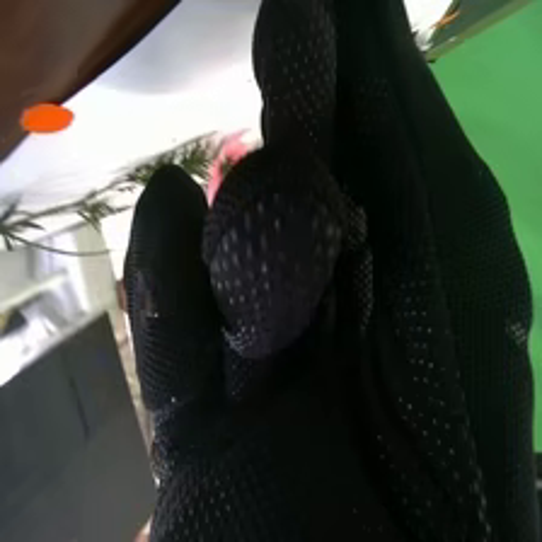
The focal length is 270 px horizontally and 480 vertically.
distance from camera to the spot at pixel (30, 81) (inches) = 3
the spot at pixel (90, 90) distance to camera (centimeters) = 9
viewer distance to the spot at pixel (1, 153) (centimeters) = 10
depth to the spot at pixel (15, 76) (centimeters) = 7
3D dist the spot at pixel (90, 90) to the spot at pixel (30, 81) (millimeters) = 17
